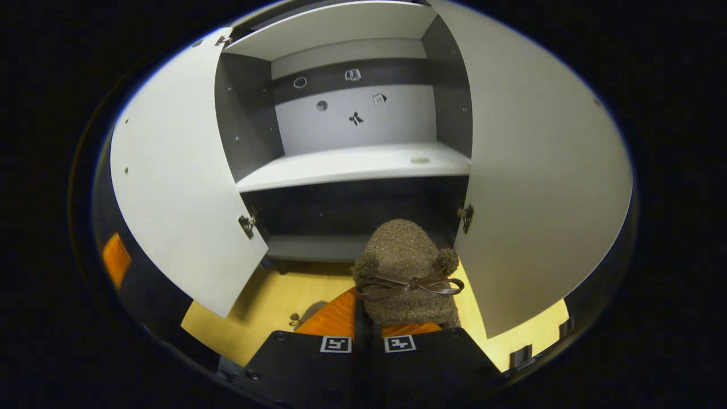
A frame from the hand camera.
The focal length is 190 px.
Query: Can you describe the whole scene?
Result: A wide fisheye view looks toward a piece of white and dark grey furniture with a shelf inside, standing over a yellowish floor. A fuzzy brown item is near the black gripper at the bottom, which has orange parts and black-and-white square markers. The edges of the view are black.
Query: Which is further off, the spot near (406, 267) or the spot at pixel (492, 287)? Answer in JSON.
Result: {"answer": "spot at pixel (492, 287)"}
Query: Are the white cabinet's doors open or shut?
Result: Both of the cabinet's doors are open.
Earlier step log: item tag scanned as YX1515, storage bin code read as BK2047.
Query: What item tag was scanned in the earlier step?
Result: The item tag scanned was YX1515.
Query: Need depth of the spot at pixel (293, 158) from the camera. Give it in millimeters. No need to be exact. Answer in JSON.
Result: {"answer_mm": 475}
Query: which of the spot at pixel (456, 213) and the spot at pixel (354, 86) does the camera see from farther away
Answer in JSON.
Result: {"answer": "spot at pixel (354, 86)"}
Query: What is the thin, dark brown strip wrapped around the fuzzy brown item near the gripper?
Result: A cord tied in a bow
